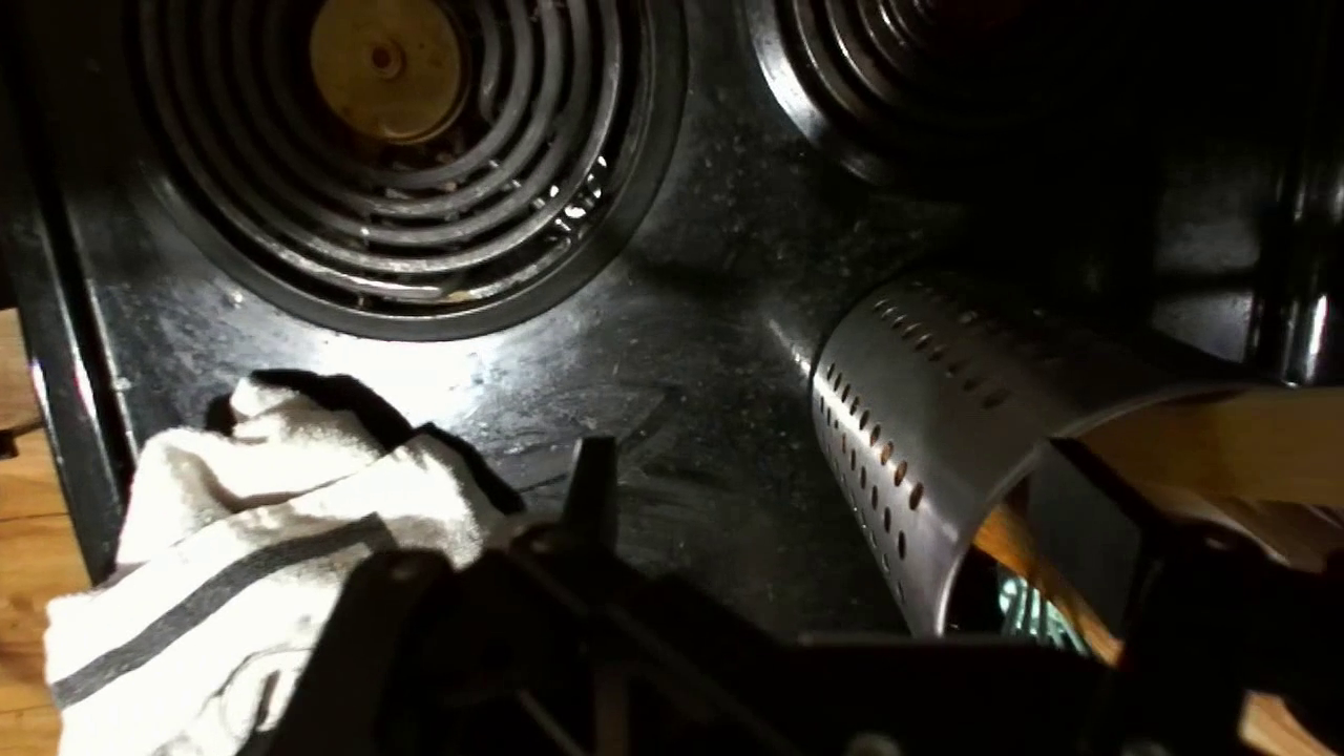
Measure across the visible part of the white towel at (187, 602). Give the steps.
Actual size: about 16.6 cm
Edges: (60, 708), (377, 445)
Size in pixels = sqrt((377 - 60)^2 + (708 - 445)^2) = 412 px
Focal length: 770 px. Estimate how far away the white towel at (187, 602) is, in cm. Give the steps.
Depth = focal length * actual size / size in pixels = 770 * 16.6 / 412 = 31.0 cm
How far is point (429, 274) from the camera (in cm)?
33.1
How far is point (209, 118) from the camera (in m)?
0.31
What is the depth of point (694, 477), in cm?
36.4
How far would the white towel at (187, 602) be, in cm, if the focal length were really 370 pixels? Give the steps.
Depth = focal length * actual size / size in pixels = 370 * 16.6 / 412 = 14.9 cm
